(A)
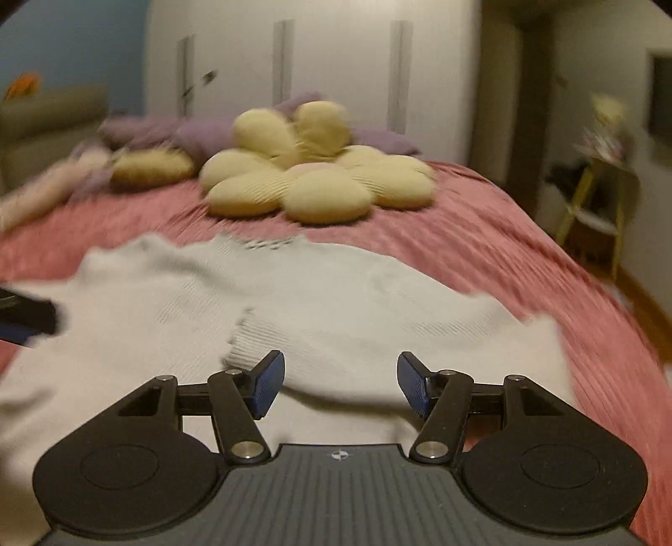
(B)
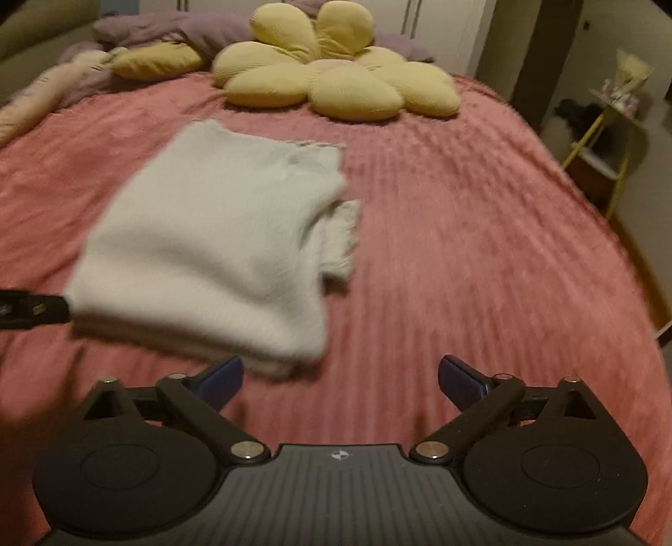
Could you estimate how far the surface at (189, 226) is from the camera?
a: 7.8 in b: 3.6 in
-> a
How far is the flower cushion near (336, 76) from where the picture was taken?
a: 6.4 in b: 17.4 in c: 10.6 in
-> b
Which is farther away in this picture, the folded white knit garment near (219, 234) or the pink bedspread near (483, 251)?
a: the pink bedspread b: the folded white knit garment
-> a
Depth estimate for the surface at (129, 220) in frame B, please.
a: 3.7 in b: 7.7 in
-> b
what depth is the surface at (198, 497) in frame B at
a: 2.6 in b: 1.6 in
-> b
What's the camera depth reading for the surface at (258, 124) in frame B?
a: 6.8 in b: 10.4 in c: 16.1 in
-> c
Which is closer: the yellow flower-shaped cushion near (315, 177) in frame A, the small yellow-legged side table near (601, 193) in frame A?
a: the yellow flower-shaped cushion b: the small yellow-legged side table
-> a
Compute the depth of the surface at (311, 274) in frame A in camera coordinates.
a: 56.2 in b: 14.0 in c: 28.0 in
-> b
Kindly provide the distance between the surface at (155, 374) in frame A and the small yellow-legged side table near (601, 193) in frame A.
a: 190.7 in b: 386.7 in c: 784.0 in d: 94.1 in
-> d
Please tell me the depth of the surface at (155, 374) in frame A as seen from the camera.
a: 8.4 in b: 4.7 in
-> a
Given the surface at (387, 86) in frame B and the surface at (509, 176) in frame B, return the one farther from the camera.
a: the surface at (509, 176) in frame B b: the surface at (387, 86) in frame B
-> b
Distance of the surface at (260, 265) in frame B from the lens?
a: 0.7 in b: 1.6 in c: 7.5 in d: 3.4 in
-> c
